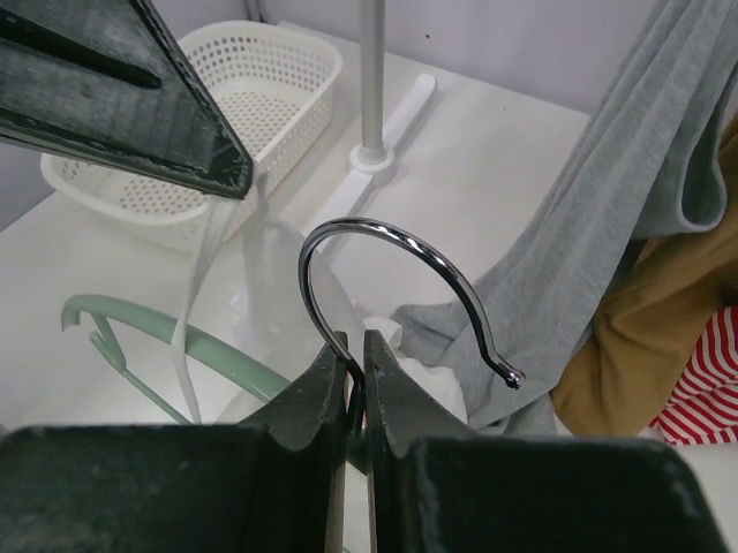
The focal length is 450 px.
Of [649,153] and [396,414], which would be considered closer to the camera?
[396,414]

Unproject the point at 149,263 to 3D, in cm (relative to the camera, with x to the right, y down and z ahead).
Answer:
(-25.0, -1.9, 51.2)

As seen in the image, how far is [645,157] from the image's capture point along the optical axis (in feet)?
0.709

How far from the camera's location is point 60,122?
0.361ft

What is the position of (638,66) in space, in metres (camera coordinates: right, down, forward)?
(0.161, -0.128, 0.268)

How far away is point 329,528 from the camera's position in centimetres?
6.4

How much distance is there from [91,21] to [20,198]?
0.623 metres

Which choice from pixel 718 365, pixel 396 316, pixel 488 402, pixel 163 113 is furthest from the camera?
pixel 396 316

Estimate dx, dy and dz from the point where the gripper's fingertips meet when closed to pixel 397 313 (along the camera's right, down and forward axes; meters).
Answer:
(0.031, 0.013, 0.293)

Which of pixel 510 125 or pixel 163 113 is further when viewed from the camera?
pixel 510 125

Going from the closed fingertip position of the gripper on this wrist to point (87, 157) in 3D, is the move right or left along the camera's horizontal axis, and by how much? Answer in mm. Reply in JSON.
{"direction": "left", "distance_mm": 69}

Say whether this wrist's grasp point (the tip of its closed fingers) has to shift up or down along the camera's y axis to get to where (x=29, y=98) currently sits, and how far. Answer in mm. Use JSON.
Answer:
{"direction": "up", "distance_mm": 64}

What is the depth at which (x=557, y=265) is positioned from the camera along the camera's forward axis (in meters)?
0.335

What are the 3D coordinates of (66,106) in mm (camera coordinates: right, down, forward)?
(-75, -43, 110)

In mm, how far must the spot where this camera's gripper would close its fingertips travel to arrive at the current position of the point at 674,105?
177

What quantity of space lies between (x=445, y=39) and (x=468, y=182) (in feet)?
0.862

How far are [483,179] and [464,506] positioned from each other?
0.570m

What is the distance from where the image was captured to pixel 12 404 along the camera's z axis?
0.427m

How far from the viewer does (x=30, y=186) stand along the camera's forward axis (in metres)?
0.598

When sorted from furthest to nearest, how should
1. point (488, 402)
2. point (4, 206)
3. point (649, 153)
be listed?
point (4, 206) > point (488, 402) > point (649, 153)

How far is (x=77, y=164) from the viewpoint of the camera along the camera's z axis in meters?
0.527

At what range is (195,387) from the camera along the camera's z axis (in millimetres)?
428

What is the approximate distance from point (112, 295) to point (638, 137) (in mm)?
501

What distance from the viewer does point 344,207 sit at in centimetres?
52.2

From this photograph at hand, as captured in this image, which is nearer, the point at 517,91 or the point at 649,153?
the point at 649,153

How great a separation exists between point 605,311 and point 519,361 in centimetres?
7.5

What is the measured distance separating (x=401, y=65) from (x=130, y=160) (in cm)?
67.9
